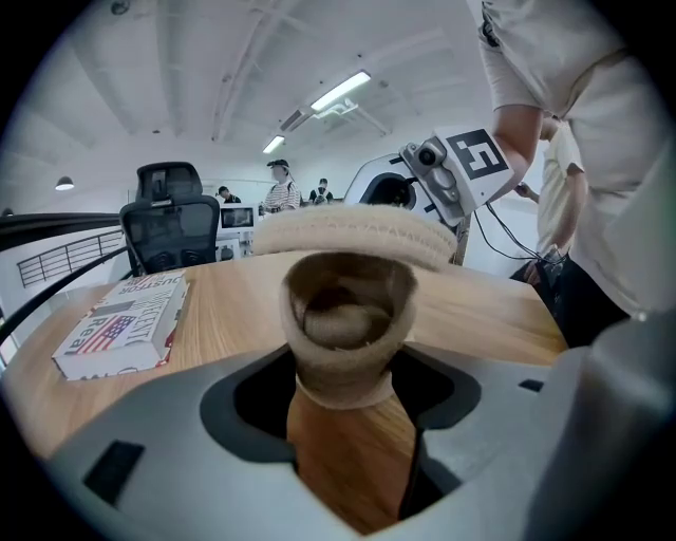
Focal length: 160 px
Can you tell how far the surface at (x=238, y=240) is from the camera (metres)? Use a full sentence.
From the viewpoint of this photo, the surface at (x=238, y=240) is 1.20 meters away.
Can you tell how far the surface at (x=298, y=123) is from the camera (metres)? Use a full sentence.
From the viewpoint of this photo, the surface at (x=298, y=123) is 2.43 meters away.
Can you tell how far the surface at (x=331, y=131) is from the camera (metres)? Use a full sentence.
From the viewpoint of this photo, the surface at (x=331, y=131) is 3.35 meters away.
